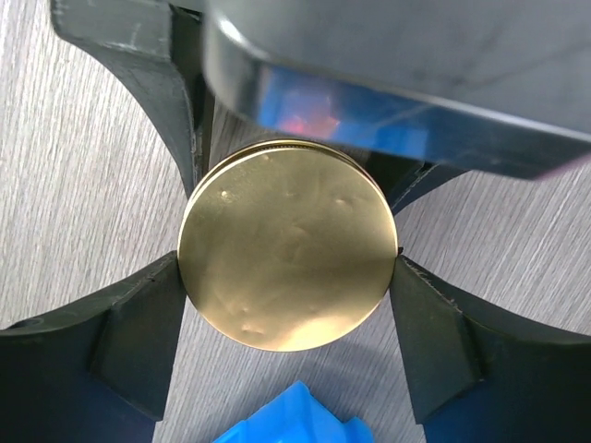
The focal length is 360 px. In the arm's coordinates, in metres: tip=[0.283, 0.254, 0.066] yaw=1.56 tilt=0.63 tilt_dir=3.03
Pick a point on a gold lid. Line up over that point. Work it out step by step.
Gold lid: at (288, 248)
Going straight down, the gripper lands at: (290, 264)
Error right in the picture ≈ -0.001 m
Error up in the picture ≈ 0.012 m
Picture right, in the arm's axes = (cos(yaw), sin(yaw)) = (cos(1.56), sin(1.56)) = (0.011, 1.000)
Picture up, in the arm's axes = (-sin(yaw), cos(yaw)) = (-1.000, 0.011)
Move = error right × picture right + error up × picture up = -0.001 × (0.011, 1.000) + 0.012 × (-1.000, 0.011) = (-0.012, -0.001) m
Goal = tip + move = (0.283, 0.254) + (-0.012, -0.001) = (0.271, 0.253) m
Length of the move = √((-0.012)² + (-0.001)²) = 0.012 m
Already lined up (within 0.02 m)? 0.012 < 0.02, so yes
